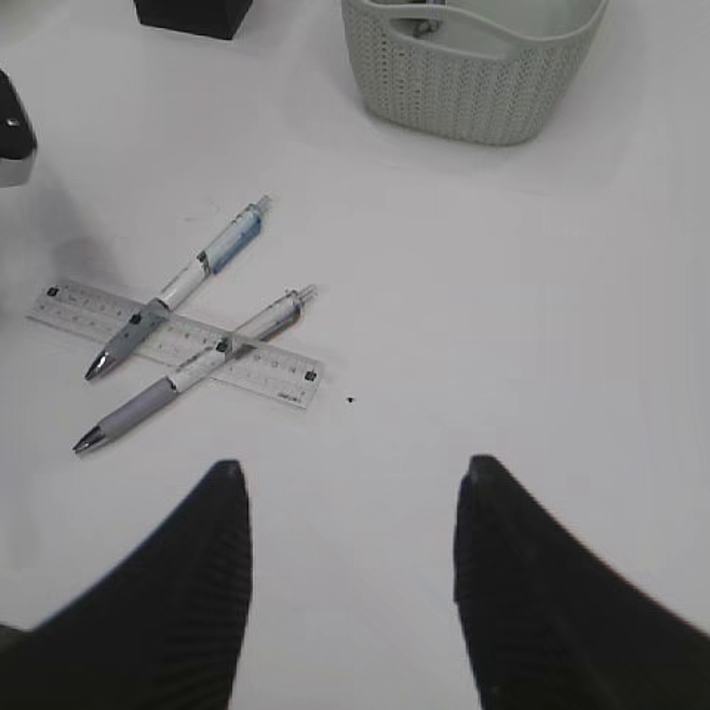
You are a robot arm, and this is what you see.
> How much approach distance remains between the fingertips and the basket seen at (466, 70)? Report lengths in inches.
13.2 in.
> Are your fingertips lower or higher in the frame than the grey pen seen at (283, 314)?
Lower.
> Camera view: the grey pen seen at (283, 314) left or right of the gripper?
Left.
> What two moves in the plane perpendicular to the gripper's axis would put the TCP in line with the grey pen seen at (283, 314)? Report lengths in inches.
Left by 1.2 in, down by 3.3 in.
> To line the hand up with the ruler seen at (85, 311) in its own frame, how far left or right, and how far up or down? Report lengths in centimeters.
Left by 13.7 cm, down by 8.1 cm.
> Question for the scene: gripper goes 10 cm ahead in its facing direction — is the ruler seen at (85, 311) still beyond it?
Yes.
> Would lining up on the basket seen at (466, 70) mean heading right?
Yes.
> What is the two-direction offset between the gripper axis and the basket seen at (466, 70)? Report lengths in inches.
Right by 2.9 in, up by 1.4 in.
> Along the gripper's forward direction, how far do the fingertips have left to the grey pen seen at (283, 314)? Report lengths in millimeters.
263 mm.
